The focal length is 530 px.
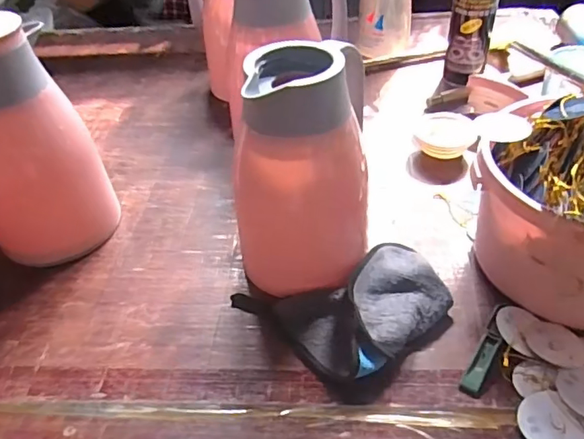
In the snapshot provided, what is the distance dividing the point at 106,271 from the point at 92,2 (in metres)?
1.07

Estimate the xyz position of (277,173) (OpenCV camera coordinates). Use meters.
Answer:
(-0.013, -0.041, 0.475)

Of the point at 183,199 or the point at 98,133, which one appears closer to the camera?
the point at 183,199

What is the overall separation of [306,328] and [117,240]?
0.26 metres

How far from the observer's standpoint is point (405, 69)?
93.1 cm

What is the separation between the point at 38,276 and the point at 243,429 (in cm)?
33.2

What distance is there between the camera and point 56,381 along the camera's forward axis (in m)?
0.48

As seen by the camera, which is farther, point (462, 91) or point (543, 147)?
point (462, 91)

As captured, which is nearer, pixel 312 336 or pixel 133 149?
pixel 312 336

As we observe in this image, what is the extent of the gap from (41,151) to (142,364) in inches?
9.73

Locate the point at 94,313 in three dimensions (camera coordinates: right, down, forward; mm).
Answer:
(-203, 97, 540)

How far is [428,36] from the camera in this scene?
1.00m

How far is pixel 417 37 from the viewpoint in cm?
100.6

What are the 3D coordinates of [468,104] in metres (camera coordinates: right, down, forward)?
(0.256, -0.168, 0.767)

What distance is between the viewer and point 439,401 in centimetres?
44.8

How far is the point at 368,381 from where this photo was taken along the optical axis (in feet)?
1.50

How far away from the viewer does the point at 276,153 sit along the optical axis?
0.46 metres

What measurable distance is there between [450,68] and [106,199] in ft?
1.88

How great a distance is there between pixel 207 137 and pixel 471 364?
49.5 cm

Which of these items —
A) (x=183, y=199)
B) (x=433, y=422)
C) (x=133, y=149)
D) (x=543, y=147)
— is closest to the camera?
(x=433, y=422)

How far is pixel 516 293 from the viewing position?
19.87 inches

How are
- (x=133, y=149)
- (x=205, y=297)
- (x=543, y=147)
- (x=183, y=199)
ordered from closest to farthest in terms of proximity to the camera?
(x=543, y=147)
(x=205, y=297)
(x=183, y=199)
(x=133, y=149)

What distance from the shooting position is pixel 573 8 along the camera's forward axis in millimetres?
917
